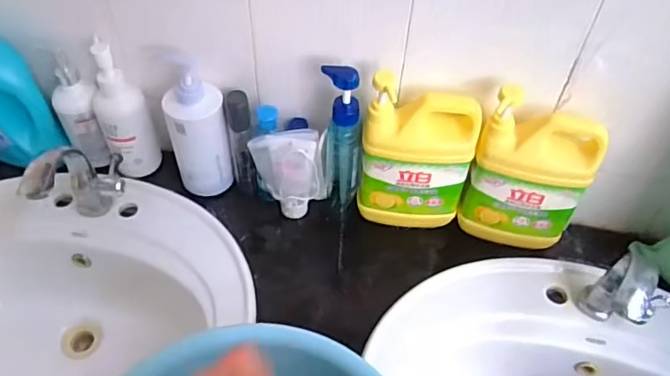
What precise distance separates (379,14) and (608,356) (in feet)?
1.729

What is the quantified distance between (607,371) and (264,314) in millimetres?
456

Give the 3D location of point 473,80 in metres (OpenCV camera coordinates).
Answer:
(0.171, -0.133, 0.657)

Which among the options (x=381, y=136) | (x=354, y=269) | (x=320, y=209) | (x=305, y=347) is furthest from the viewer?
(x=320, y=209)

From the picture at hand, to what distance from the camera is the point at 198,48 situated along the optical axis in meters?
0.735

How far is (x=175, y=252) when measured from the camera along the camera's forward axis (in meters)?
0.746

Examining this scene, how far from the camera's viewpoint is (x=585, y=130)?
2.084 ft

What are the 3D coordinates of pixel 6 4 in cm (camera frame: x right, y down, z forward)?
(-43.6, -24.3, 70.4)

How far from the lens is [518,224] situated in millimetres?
731

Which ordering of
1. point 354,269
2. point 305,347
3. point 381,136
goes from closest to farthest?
point 305,347, point 381,136, point 354,269

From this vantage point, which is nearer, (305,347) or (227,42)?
(305,347)

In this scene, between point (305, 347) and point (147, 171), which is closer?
point (305, 347)

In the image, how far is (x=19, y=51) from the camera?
74.5cm

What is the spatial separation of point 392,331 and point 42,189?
19.23 inches

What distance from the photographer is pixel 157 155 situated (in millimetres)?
834

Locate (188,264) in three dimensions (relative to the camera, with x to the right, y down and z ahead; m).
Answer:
(-0.202, 0.106, 0.733)

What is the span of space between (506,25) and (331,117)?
0.781 ft

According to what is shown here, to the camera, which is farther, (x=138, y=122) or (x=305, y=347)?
(x=138, y=122)

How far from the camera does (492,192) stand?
706mm

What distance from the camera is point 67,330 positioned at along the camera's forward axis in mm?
802

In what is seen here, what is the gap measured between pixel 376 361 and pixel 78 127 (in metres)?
0.551

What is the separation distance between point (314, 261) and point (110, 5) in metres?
0.445

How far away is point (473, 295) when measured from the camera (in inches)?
29.44
